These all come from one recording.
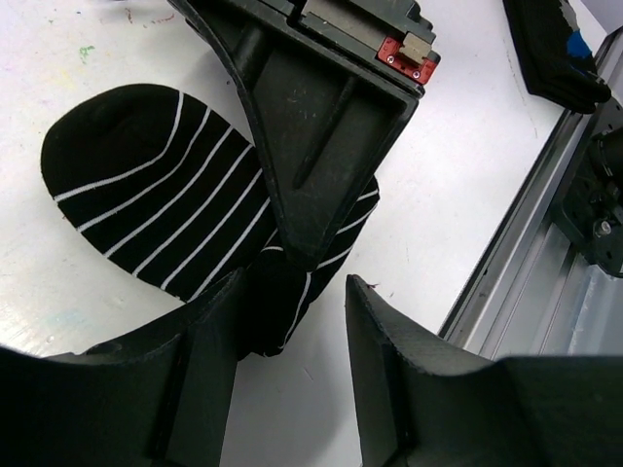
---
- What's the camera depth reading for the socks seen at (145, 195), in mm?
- Around 156 millimeters.
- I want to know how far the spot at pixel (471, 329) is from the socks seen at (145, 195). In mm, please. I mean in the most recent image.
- That's roughly 182 millimeters.
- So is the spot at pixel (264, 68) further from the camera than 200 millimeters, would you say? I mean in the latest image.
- no
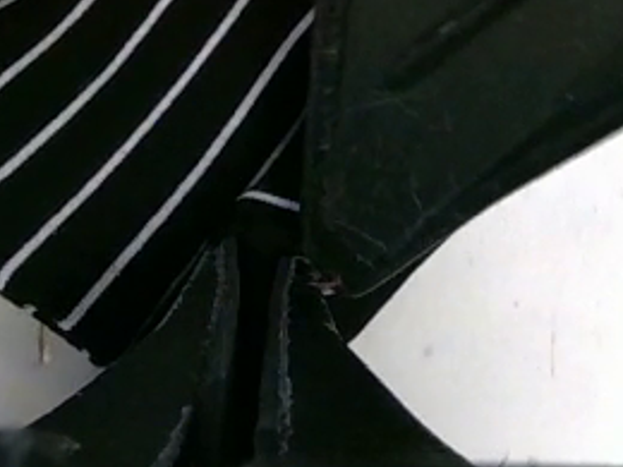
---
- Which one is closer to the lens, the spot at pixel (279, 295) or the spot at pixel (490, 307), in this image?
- The spot at pixel (279, 295) is closer.
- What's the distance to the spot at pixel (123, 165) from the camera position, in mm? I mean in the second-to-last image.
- About 152 millimeters from the camera.
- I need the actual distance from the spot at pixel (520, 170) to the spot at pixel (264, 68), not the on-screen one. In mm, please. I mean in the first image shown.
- approx 228 millimeters
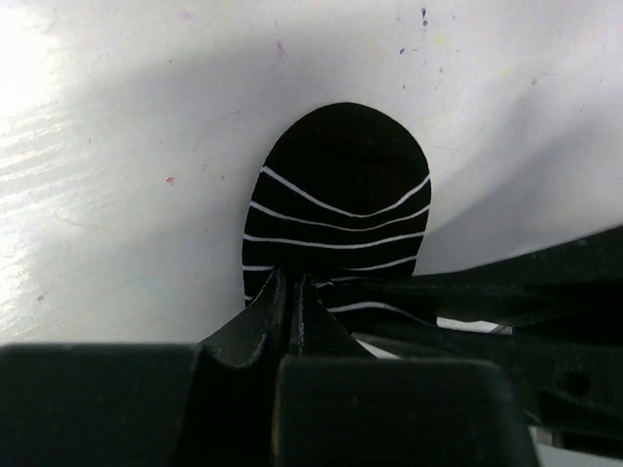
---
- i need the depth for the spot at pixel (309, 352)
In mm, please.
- That's 75 millimeters.
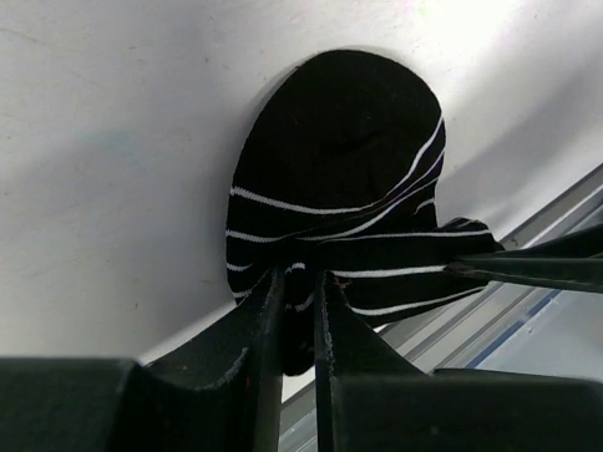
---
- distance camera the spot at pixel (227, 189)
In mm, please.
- About 135 millimeters from the camera.
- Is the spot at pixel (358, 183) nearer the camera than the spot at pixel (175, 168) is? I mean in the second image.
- yes
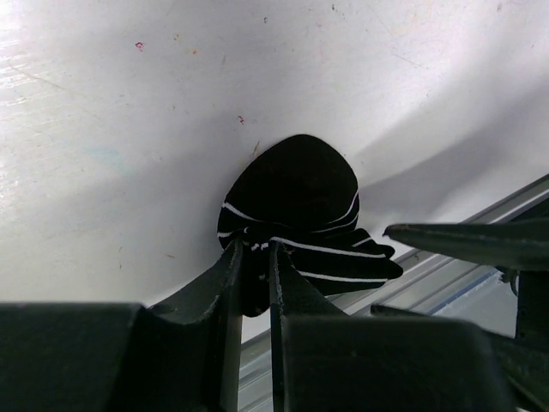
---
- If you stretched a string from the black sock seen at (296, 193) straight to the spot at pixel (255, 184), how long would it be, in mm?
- I'd say 21 millimeters.
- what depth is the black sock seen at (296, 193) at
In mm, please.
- 155 millimeters from the camera.
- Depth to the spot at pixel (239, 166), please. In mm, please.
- 142 millimeters from the camera.
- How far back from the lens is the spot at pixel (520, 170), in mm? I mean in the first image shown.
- The depth is 285 millimeters.
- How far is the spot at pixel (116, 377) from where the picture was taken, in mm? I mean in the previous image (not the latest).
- The spot at pixel (116, 377) sits about 37 millimeters away.
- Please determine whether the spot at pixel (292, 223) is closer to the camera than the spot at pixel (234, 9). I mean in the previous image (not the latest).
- no
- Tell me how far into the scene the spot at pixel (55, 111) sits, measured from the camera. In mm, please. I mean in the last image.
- Roughly 104 millimeters.
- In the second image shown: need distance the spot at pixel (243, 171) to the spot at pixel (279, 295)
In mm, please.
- About 45 millimeters, straight-line.
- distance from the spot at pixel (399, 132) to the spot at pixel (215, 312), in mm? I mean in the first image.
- Just about 93 millimeters.
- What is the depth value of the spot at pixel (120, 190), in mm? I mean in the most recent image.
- I'd estimate 124 millimeters.
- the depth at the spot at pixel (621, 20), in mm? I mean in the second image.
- The camera is 118 millimeters from the spot at pixel (621, 20).
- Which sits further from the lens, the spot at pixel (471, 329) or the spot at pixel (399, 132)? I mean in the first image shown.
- The spot at pixel (471, 329) lies farther out.
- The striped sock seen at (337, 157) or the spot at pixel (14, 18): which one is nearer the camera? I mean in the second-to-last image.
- the spot at pixel (14, 18)
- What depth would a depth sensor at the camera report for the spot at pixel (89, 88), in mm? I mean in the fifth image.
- Somewhere near 105 millimeters.
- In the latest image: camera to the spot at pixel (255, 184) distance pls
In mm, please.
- About 146 millimeters from the camera.
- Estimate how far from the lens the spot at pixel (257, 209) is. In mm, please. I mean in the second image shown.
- Somewhere near 157 millimeters.
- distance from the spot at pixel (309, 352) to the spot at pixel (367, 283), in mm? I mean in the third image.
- It's about 94 millimeters.
